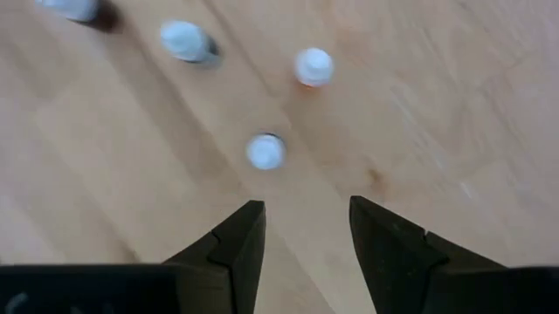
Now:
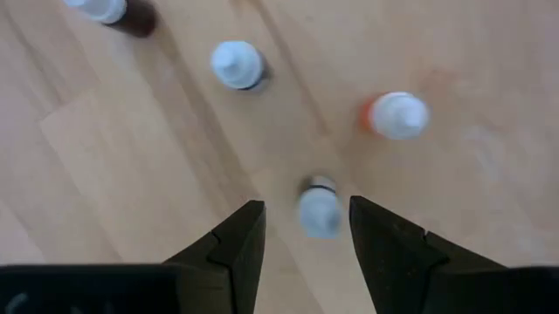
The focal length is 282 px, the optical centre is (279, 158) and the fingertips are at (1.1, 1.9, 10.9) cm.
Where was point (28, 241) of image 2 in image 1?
[34, 232]
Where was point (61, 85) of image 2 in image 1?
[45, 81]
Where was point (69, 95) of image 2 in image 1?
[53, 90]
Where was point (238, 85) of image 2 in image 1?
[187, 57]
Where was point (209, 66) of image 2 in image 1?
[164, 46]
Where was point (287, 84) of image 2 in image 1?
[234, 58]
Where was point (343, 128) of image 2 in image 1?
[283, 88]
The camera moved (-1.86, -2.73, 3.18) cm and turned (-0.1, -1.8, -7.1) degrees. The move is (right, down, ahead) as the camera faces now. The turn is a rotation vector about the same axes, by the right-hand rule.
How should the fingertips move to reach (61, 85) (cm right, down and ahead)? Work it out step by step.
Same point in image 1: (45, 81)
Lens distortion: small
Corrected for the turn = (45, 81) rotated by (0.1, 1.8, 7.1) degrees = (70, 55)
Disparity in y = 55 - 85 = -30 px
Pixels from centre = 55 - 158 = -103 px
Depth = (focal length · move down - pixels from centre · move ahead) / disparity = (282 · (-2.73) - (-103) · 3.18) / (-30) = (-769.86 - (-327.54)) / (-30) = -442.32 / (-30) = 14.7 cm
Right of the camera ≈ -11.5 cm
Down from the camera ≈ -3.9 cm
From the fingertips = (right, down, depth) - fingertips = (-11.5, -3.9, 14.7) - (1.1, 1.9, 10.9) = (-12.6, -5.8, 3.8) cm
Between the fingers? no
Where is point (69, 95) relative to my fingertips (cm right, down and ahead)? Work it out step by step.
Same point in image 1: (53, 90)
Lens distortion: small
Corrected for the turn = (53, 90) rotated by (0.1, 1.8, 7.1) degrees = (77, 65)
Disparity in y = 65 - 95 = -30 px
Pixels from centre = 65 - 158 = -93 px
Depth = (focal length · move down - pixels from centre · move ahead) / disparity = (282 · (-2.73) - (-93) · 3.18) / (-30) = (-769.86 - (-295.74)) / (-30) = -474.12 / (-30) = 15.8 cm
Right of the camera ≈ -12.0 cm
Down from the camera ≈ -3.6 cm
From the fingertips = (right, down, depth) - fingertips = (-12.0, -3.6, 15.8) - (1.1, 1.9, 10.9) = (-13.1, -5.5, 4.9) cm
Between the fingers? no
